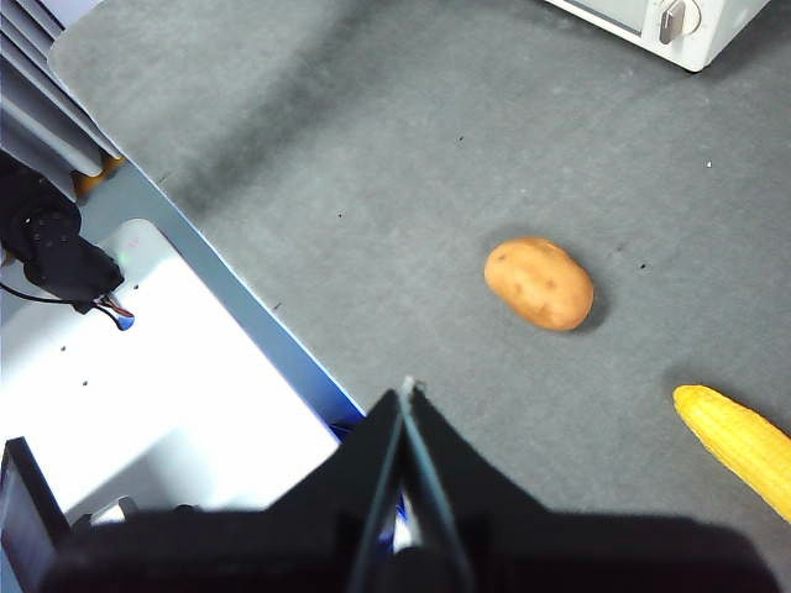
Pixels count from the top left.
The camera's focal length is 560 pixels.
Q: Any idea how wide the potato located at (538, 284) is? Tell me briefly.
A: 0.062 m
